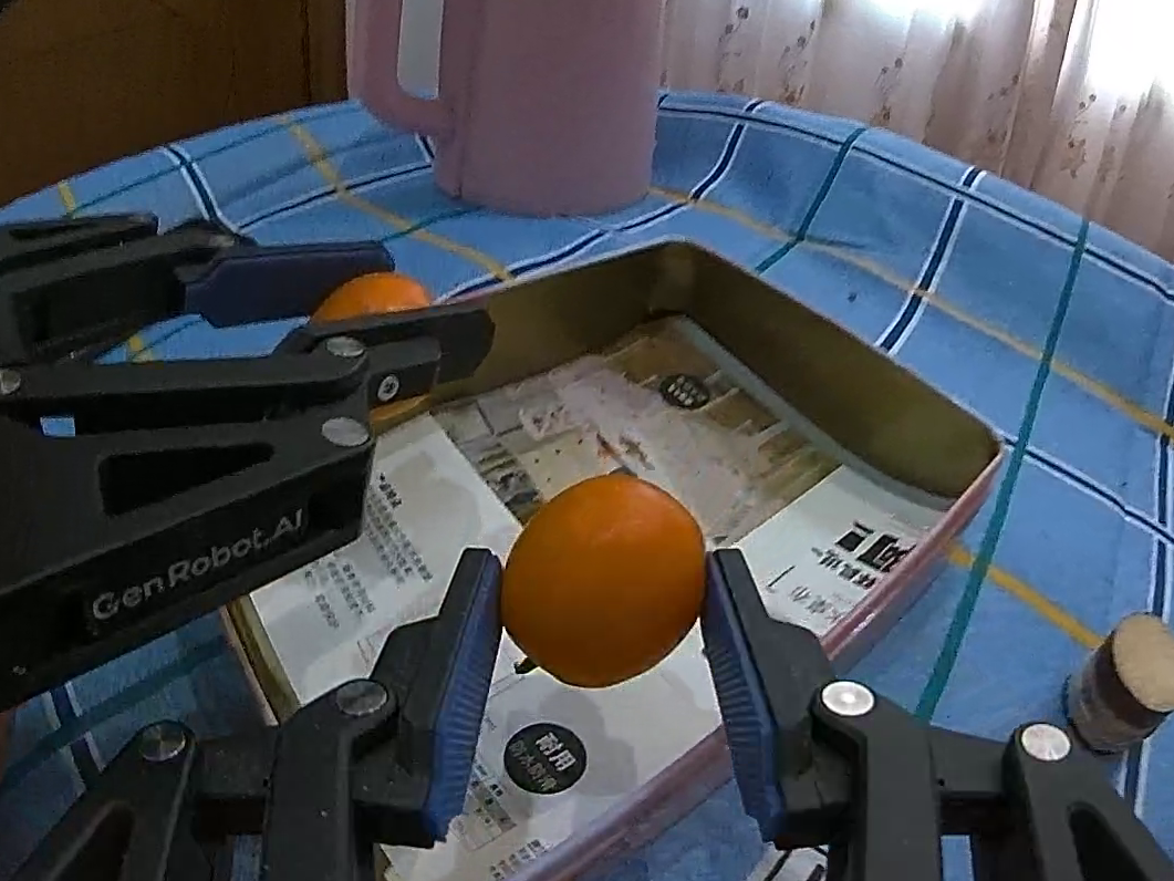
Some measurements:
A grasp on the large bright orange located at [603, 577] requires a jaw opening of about 1.3 inches.
